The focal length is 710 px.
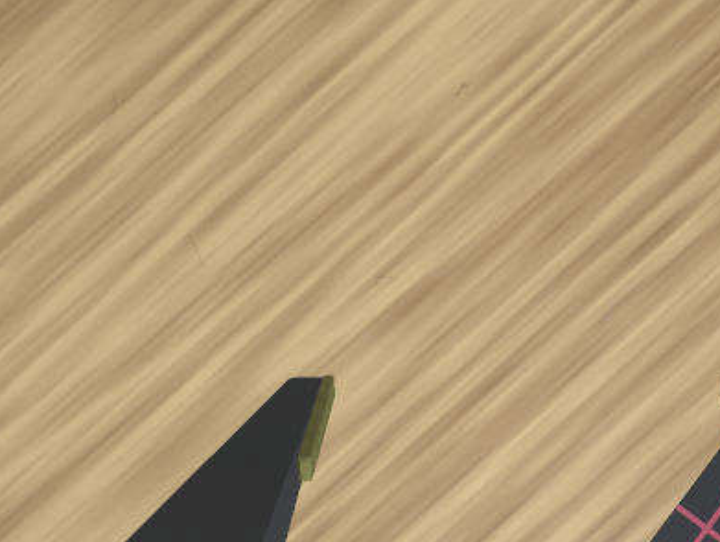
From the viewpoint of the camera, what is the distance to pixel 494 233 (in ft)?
0.579

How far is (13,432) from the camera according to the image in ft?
0.615

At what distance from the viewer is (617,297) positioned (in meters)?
0.174

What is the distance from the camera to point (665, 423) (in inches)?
6.83

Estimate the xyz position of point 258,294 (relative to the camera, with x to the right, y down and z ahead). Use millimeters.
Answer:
(-25, 6, 182)

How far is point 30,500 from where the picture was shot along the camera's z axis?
187 mm

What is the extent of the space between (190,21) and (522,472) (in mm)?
140

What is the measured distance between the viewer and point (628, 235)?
0.174 meters

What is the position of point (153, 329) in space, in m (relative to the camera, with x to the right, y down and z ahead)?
(-0.050, 0.014, 0.184)

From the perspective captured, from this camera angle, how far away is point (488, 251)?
177mm

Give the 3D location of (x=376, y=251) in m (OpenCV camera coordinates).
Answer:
(0.005, -0.005, 0.179)

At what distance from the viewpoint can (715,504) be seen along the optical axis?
0.565ft

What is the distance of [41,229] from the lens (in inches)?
7.32
